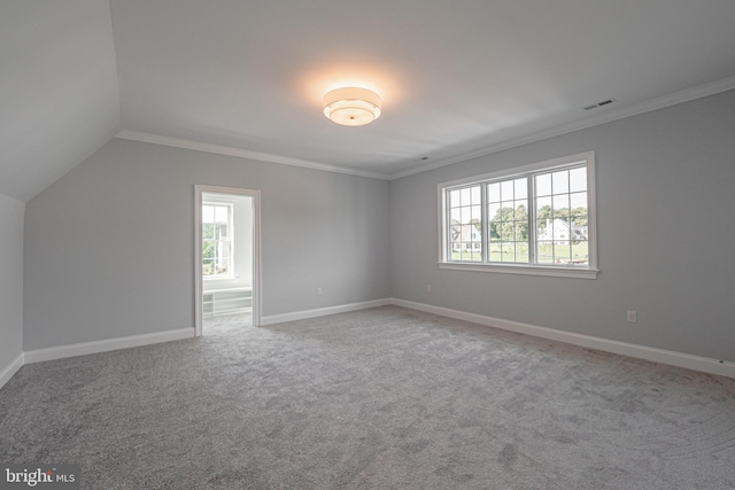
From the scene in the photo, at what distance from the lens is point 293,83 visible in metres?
2.88

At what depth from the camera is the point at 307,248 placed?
5.55 meters

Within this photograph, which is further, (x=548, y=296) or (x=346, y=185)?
(x=346, y=185)

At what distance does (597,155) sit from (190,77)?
4252mm

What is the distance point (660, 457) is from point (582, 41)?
8.81ft

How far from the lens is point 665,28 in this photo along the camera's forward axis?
2207 millimetres

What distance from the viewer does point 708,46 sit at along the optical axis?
243 cm

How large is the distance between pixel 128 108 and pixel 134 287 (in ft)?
6.79

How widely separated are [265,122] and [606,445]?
13.4 feet

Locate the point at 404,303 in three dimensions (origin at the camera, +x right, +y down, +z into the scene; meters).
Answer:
(0.72, 1.12, 6.35)

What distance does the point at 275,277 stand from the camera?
17.0 feet

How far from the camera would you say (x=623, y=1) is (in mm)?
1969

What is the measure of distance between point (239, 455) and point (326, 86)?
285cm

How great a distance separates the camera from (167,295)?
4.25 meters

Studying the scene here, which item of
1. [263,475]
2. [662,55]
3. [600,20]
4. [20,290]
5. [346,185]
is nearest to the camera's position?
[263,475]

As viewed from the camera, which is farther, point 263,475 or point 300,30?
point 300,30

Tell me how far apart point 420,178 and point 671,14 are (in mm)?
4068

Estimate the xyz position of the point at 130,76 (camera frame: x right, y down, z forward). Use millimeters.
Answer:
(-1945, -1385, 2713)

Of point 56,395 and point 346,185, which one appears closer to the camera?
point 56,395

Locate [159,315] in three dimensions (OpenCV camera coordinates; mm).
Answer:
(-2642, 888, 4191)

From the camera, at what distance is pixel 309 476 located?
174 centimetres

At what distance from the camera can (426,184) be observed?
5.91 m

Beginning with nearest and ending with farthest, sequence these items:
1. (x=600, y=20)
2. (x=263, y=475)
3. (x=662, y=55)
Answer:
(x=263, y=475) → (x=600, y=20) → (x=662, y=55)
